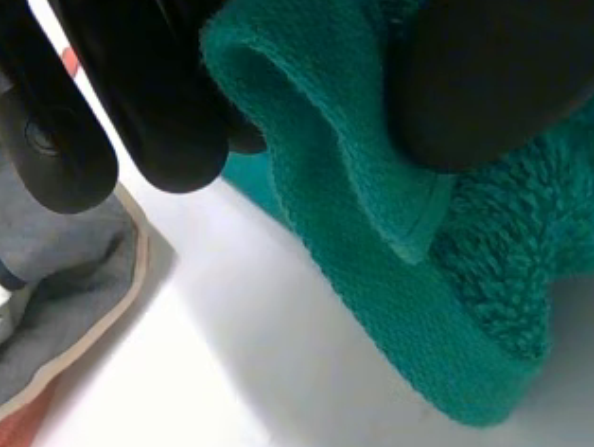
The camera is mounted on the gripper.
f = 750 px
Operator: Tell me how far into the scene the spot at pixel (229, 364) sits, measured from the camera. Measure in cm.
Robot: 21.5cm
Operator: Which one's further back, the spot at pixel (458, 440) or the spot at pixel (156, 285)?
Robot: The spot at pixel (156, 285)
Operator: What's the distance to the spot at pixel (307, 317) from the camera position, in cm?
Robot: 20.8cm
Operator: What depth would a depth sensor at the camera report for the spot at pixel (560, 413), in cm?
Robot: 15.3cm
Operator: What's the distance from my viewpoint to the spot at pixel (133, 436), in cm?
Robot: 22.2cm
Operator: Work out how far the spot at pixel (186, 358) is from the camera's viewpoint. Measure in cm.
Robot: 22.7cm
